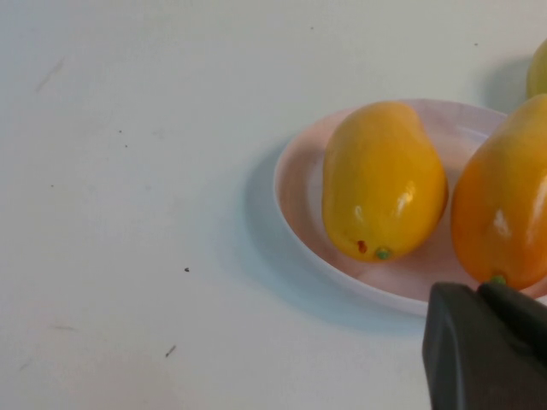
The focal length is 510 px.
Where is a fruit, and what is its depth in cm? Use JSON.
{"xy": [385, 178], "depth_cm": 24.5}
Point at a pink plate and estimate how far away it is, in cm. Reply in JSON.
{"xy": [399, 284], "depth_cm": 27.1}
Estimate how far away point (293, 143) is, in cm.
34.4
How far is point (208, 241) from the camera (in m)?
0.303
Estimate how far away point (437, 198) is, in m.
0.254
